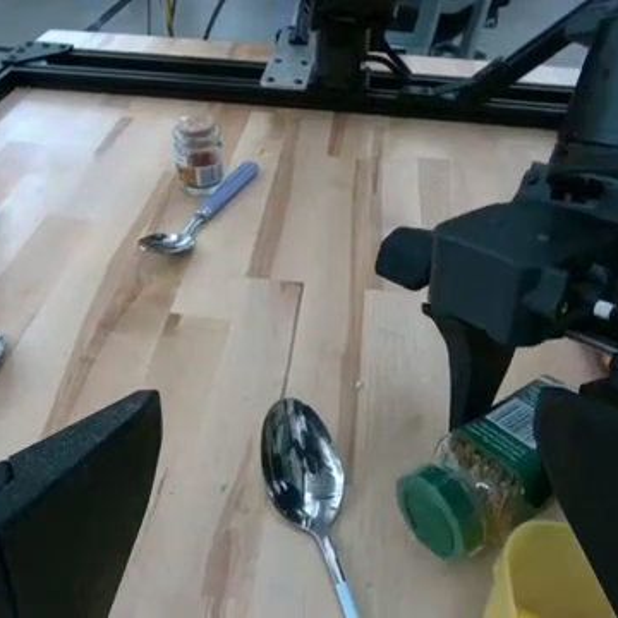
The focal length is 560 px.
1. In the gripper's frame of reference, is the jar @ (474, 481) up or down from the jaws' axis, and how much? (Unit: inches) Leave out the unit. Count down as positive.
3.9
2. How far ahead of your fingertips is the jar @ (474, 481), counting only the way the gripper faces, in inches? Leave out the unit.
4.4
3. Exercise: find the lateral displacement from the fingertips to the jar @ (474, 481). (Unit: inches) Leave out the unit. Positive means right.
2.7
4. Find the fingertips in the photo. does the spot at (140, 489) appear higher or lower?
lower
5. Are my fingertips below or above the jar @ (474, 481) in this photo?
above
